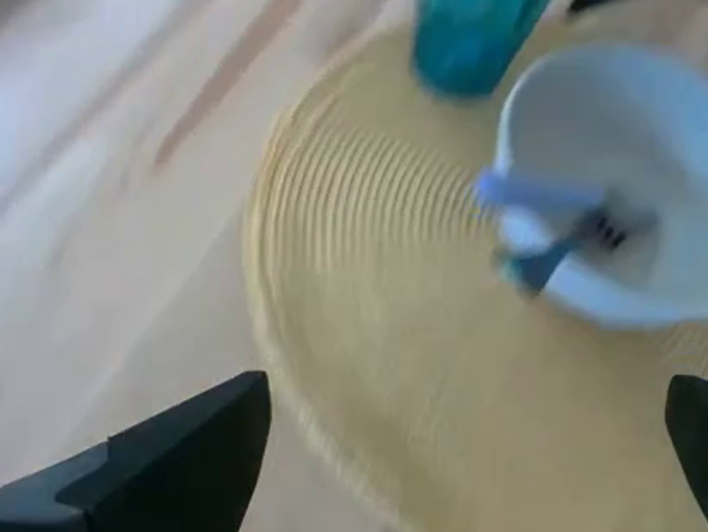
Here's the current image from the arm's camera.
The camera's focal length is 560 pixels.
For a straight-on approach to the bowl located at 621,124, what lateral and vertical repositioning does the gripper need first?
Right 100 mm and up 46 mm
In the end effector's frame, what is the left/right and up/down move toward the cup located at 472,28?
Right 13 mm and up 97 mm
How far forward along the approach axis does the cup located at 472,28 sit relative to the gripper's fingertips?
247 mm
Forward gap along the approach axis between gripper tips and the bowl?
243 mm
